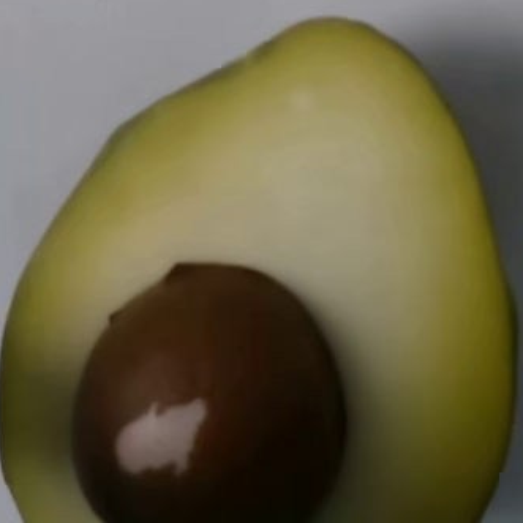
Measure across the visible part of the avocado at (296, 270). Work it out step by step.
Actual size ≈ 5.6 cm
Opposite edges: (26, 270), (501, 270)
Size in pixels = 501 - 26 = 475 px
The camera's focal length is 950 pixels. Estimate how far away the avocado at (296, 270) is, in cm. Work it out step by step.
Distance from the camera = focal length × actual size / size in pixels = 950 × 5.6 / 475 = 11.2 cm
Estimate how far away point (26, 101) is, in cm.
14.6
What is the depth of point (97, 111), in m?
0.145
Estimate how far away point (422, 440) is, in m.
0.107
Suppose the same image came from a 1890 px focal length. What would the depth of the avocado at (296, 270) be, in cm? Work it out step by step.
Distance from the camera = focal length × actual size / size in pixels = 1890 × 5.6 / 475 = 22.3 cm
